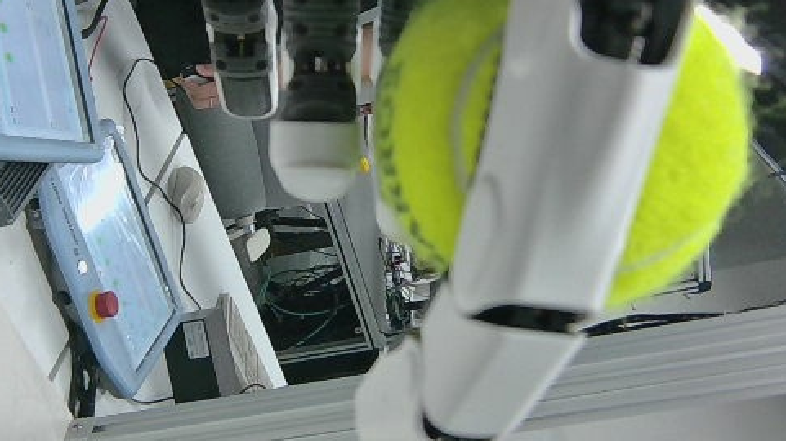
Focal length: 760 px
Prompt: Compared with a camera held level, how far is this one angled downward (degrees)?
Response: 5

